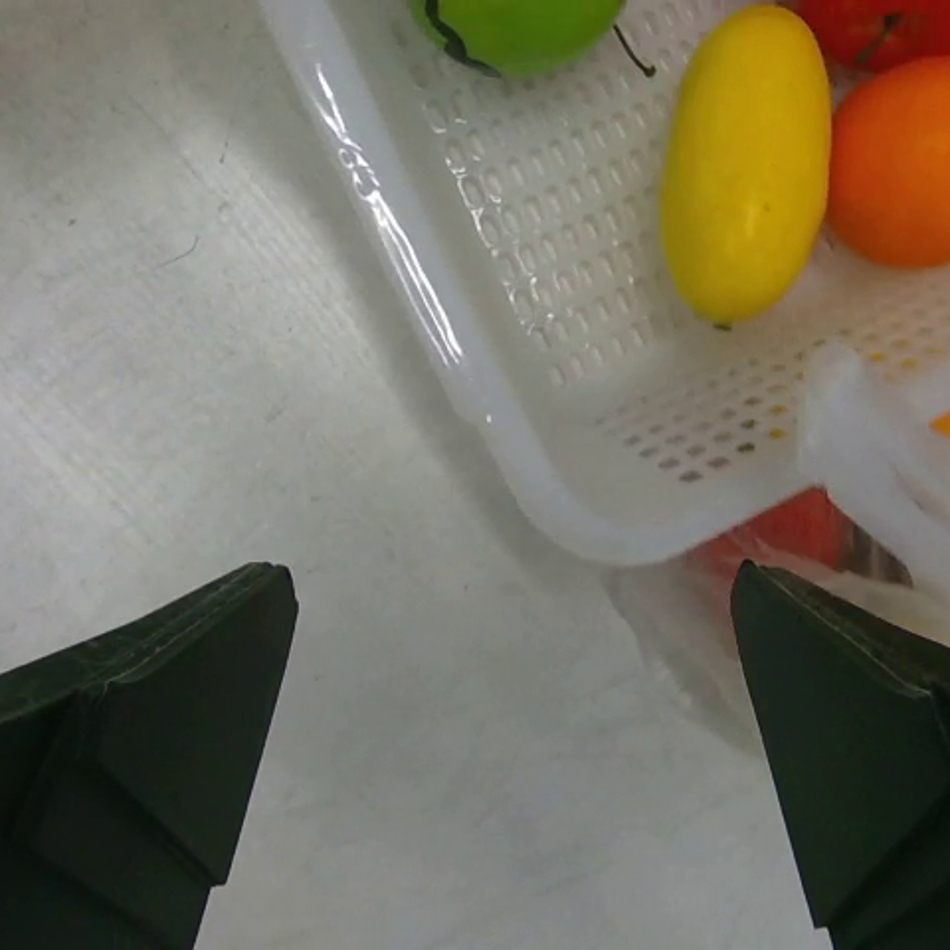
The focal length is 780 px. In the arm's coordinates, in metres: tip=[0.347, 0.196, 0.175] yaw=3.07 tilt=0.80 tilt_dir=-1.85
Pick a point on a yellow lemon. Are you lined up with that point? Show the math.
Yellow lemon: at (745, 159)
Going straight down, the gripper lands at: (416, 482)
Offset right in the image ~ 0.102 m
Offset up in the image ~ 0.113 m
Image right, in the arm's axes = (cos(yaw), sin(yaw)) = (cos(3.07), sin(3.07)) = (-0.997, 0.072)
Image up, in the arm's axes = (-sin(yaw), cos(yaw)) = (-0.072, -0.997)
Move = offset right * image right + offset up * image up = 0.102 * (-0.997, 0.072) + 0.113 * (-0.072, -0.997) = (-0.110, -0.105) m
Goal = tip + move = (0.347, 0.196) + (-0.110, -0.105) = (0.237, 0.091) m
Length of the move = sqrt((-0.110)**2 + (-0.105)**2) = 0.152 m
Lined up (within 0.02 m)? 0.152 >= 0.02, so no
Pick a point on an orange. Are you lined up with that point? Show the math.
Orange: at (929, 159)
Going straight down, the gripper lands at: (416, 482)
Offset right in the image ~ 0.168 m
Offset up in the image ~ 0.116 m
Image right, in the arm's axes = (cos(yaw), sin(yaw)) = (cos(3.07), sin(3.07)) = (-0.997, 0.072)
Image up, in the arm's axes = (-sin(yaw), cos(yaw)) = (-0.072, -0.997)
Move = offset right * image right + offset up * image up = 0.168 * (-0.997, 0.072) + 0.116 * (-0.072, -0.997) = (-0.176, -0.104) m
Goal = tip + move = (0.347, 0.196) + (-0.176, -0.104) = (0.171, 0.092) m
Length of the move = sqrt((-0.176)**2 + (-0.104)**2) = 0.204 m
Lined up (within 0.02 m)? 0.204 >= 0.02, so no
